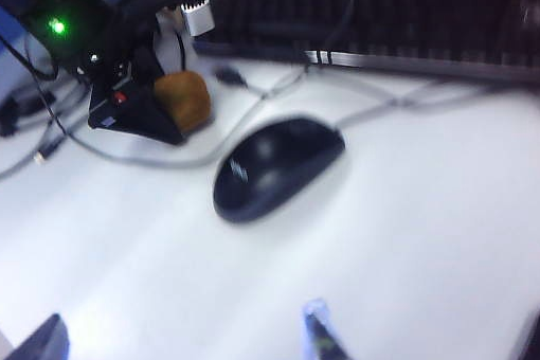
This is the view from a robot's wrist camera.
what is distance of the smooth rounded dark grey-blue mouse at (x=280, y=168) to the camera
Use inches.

In this image, the depth of the smooth rounded dark grey-blue mouse at (x=280, y=168) is roughly 13.3 in.

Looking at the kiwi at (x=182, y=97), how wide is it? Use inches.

The span of the kiwi at (x=182, y=97) from edge to edge is 1.6 in.

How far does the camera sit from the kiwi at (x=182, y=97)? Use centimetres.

Relative to the camera, the kiwi at (x=182, y=97) sits at a depth of 41.1 cm.

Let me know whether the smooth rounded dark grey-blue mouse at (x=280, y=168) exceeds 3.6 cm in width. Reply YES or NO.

YES

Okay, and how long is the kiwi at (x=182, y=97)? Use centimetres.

In real life, the kiwi at (x=182, y=97) is about 5.7 cm long.

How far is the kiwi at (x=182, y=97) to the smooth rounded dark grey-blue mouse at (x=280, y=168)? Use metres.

A string stretched from the kiwi at (x=182, y=97) to the smooth rounded dark grey-blue mouse at (x=280, y=168) would measure 0.119 m.

